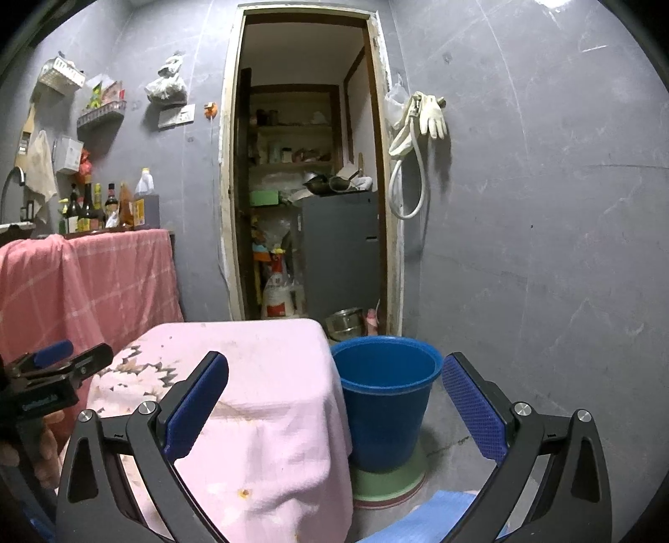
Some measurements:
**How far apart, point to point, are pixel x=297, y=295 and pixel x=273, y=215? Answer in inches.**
Just about 29.4 in.

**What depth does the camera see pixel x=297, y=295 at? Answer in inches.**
Pixel x=297, y=295 sits about 74.3 in away.

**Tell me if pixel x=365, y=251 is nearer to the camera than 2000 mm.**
Yes.

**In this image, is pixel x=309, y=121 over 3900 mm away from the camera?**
No.

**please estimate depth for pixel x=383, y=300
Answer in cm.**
I'd say 126.6 cm.

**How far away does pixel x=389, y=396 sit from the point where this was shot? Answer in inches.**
Pixel x=389, y=396 sits about 16.6 in away.

